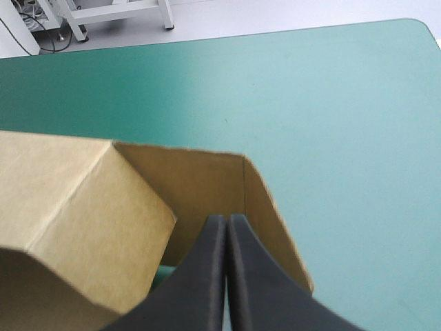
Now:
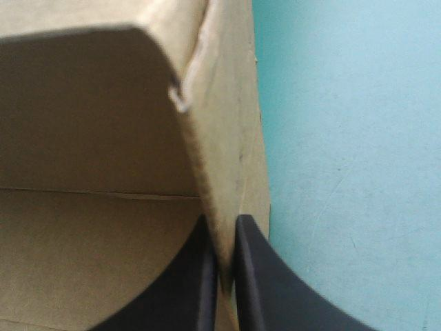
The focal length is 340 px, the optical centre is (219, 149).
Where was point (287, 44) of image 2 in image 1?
[143, 103]
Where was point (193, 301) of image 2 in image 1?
on the gripper
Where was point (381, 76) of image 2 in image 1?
[193, 116]
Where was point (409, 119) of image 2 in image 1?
[206, 137]
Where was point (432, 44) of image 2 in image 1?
[218, 96]
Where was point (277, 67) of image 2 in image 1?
[138, 117]
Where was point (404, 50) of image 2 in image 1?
[205, 101]
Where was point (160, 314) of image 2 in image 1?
on the gripper
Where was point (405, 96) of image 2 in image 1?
[204, 126]
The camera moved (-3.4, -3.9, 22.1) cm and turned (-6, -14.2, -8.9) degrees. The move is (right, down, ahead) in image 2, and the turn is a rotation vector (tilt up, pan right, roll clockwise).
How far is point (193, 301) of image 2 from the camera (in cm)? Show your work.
In image 1: it moves with the camera, so can't triangulate
Estimated depth ≈ 7.0 cm
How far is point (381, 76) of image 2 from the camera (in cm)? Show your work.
In image 1: (193, 116)
Lens distortion: small
Corrected for the turn = (193, 116) rotated by (6, 14.2, 8.9) degrees = (286, 82)
Shift in x = 286 - 381 = -95 px
Pixels from centre = 286 - 219 = 67 px
Depth = (focal length · move right - pixels from centre · move ahead) / shift = (340 · (-3.4) - 67 · 22.1) / (-95) = (-1156 - 1480.7) / (-95) = -2636.7 / (-95) = 27.8 cm
